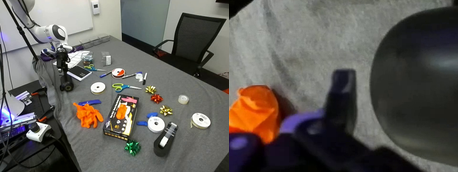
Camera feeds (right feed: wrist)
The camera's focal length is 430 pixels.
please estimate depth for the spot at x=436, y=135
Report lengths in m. The depth is 0.191 m.
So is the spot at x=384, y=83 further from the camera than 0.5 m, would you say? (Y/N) N.
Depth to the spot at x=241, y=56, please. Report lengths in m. 0.544 m or so.
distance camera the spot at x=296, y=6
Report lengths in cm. The camera is 40.3 cm from the spot at x=296, y=6.
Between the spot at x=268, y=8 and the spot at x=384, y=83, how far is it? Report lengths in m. I get 0.273 m.
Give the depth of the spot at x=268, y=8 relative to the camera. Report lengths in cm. I'd say 45.5 cm.
